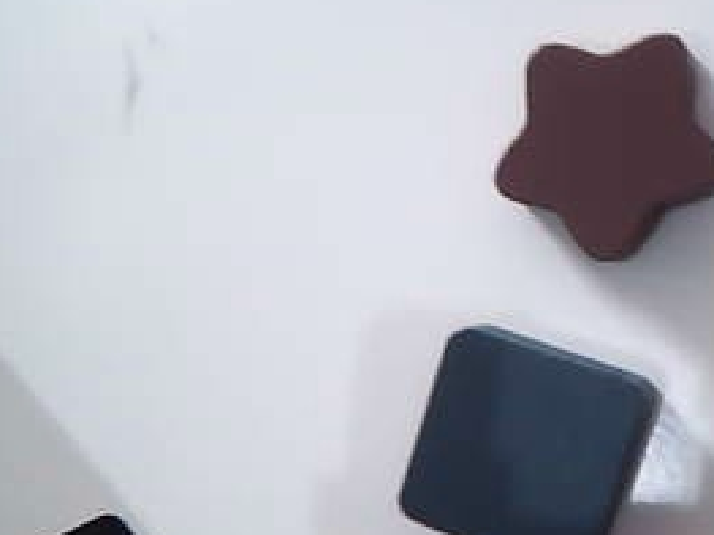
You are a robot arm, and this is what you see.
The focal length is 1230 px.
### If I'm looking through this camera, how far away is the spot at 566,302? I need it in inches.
I'd estimate 8.0 in.

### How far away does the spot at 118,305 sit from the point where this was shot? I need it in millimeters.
Maybe 235 mm.

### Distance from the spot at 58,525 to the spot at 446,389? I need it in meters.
approx 0.126 m

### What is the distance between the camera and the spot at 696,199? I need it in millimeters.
The depth is 188 mm.

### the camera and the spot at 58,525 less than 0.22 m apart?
No

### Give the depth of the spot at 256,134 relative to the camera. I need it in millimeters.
I'd estimate 224 mm.

